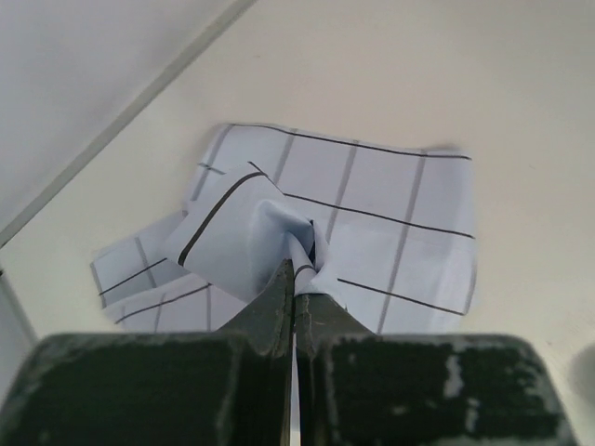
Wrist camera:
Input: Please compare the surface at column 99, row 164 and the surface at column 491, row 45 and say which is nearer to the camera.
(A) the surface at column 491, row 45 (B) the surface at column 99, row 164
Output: A
